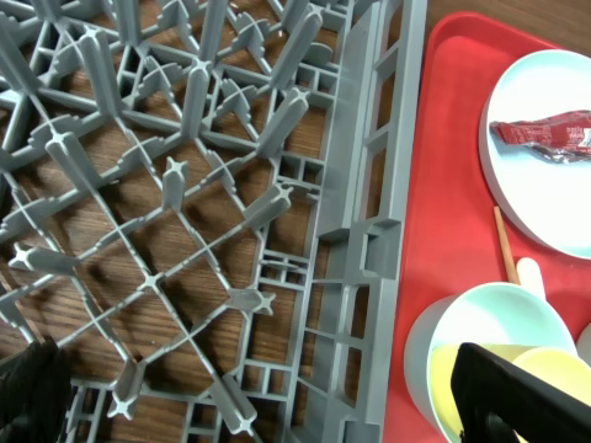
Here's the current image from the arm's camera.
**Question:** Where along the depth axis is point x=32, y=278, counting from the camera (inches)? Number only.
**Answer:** 8.9

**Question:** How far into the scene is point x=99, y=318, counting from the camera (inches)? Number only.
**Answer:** 8.7

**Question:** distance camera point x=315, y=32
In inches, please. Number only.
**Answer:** 8.9

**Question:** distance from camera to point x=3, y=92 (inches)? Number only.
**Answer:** 9.1

